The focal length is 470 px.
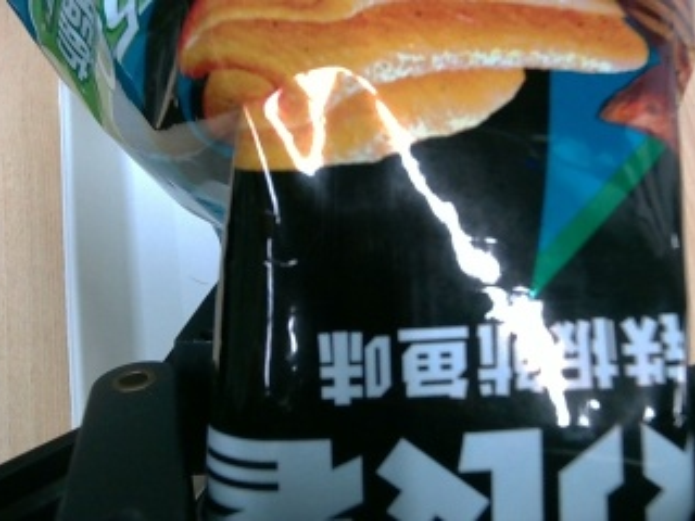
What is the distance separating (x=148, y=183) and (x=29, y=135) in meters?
0.053

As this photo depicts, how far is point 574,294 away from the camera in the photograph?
0.060 m

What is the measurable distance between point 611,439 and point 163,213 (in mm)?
198

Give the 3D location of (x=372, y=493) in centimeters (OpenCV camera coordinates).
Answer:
(0.3, 3.0, 6.0)

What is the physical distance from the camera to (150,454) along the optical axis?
2.49 inches

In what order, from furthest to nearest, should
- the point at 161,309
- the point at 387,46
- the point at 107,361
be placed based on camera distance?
the point at 161,309 > the point at 107,361 > the point at 387,46

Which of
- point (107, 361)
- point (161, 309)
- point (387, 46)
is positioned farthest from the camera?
point (161, 309)

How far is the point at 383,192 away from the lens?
0.195 feet

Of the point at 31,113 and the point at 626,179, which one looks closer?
the point at 626,179

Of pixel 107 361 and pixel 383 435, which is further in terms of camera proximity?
pixel 107 361

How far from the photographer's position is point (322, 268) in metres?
0.060

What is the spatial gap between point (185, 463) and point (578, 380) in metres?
0.053

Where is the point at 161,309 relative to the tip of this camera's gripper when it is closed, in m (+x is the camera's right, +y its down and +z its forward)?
(-0.092, 0.013, 0.093)

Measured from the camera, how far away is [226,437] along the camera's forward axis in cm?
6.1

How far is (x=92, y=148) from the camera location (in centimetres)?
19.8

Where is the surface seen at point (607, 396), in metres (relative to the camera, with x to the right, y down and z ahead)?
(0.034, 0.018, 0.060)

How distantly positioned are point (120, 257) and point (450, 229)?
0.586 ft

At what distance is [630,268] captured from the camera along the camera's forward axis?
60 mm

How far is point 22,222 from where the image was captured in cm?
19.9

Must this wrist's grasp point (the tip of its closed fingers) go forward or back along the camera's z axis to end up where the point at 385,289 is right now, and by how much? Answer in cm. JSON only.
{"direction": "back", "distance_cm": 5.2}

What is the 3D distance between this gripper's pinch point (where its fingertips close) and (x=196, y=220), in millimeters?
137

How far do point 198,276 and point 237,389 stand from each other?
0.162 meters

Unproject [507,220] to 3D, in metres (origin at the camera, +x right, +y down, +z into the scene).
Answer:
(0.020, -0.005, 0.060)

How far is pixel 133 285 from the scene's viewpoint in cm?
20.2

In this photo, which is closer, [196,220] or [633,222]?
[633,222]

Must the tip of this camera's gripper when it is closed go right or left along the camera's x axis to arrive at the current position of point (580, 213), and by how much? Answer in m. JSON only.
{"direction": "right", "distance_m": 0.018}
